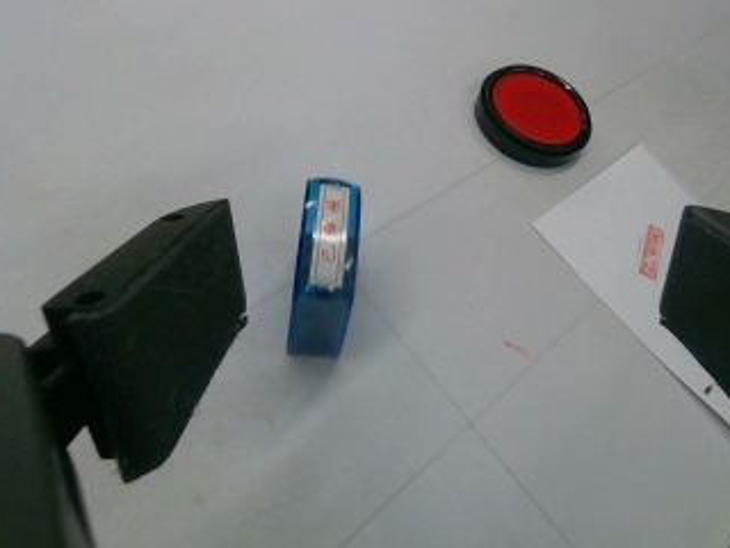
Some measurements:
Input: The blue self-inking stamp: how wide? Answer in a sentence.
Output: To grasp the blue self-inking stamp, the gripper must open about 0.019m.
Input: What is the longest dimension of the blue self-inking stamp? Answer in a sentence.
Output: Along its longest axis, the blue self-inking stamp measures 0.066m.
